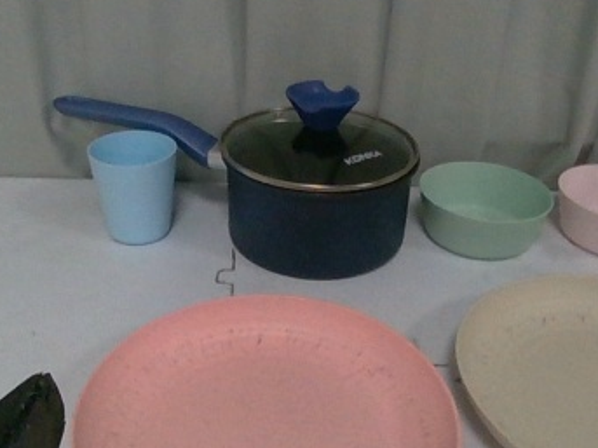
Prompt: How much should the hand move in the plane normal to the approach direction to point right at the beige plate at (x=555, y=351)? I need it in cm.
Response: 20.0 right, then 25.3 down

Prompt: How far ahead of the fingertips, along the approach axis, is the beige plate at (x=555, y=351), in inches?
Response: 12.3

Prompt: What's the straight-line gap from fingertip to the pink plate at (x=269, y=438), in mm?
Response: 343

